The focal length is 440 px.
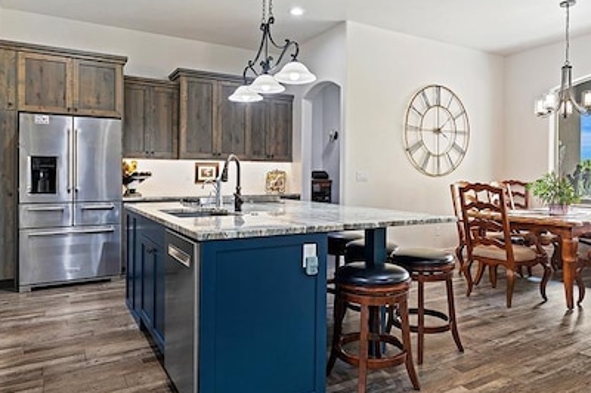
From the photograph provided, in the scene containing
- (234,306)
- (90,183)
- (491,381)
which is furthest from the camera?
(90,183)

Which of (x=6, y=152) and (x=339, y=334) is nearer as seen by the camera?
(x=339, y=334)

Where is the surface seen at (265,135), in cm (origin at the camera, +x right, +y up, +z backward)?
(-42, 87, -622)

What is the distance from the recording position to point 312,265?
220 cm

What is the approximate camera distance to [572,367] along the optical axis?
2685 millimetres

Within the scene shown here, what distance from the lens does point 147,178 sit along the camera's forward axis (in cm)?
575

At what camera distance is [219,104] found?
19.2 ft

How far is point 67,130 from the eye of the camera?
4.63 metres

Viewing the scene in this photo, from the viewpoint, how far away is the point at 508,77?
6681mm

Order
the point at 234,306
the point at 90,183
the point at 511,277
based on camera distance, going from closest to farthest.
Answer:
the point at 234,306 < the point at 511,277 < the point at 90,183

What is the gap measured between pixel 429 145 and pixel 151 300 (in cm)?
438

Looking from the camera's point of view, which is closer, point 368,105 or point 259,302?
point 259,302

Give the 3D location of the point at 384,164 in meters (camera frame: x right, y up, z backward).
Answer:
(1.15, 0.41, -5.63)

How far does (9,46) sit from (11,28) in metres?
0.80

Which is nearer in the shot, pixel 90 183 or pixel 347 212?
pixel 347 212

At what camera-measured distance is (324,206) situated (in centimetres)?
353

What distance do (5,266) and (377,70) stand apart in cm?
466

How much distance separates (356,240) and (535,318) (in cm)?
163

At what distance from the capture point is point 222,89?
5851 mm

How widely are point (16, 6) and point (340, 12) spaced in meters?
3.63

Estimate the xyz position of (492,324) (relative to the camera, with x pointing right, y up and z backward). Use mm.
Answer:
(1542, -992, -3444)

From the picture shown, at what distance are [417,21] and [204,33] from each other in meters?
2.72

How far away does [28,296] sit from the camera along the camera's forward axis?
436 centimetres
